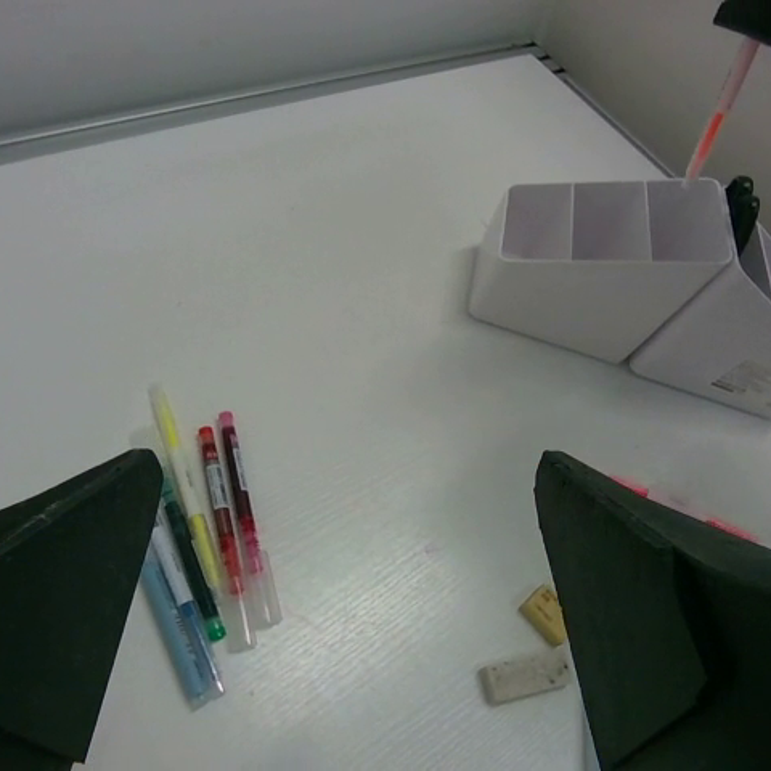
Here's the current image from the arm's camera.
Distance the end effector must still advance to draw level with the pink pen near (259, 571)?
7.1 cm forward.
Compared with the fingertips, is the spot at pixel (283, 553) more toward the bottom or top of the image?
Bottom.
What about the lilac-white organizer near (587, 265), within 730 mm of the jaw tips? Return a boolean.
True
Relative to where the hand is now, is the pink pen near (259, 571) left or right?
Left!
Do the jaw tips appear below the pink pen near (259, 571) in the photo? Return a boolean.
False.
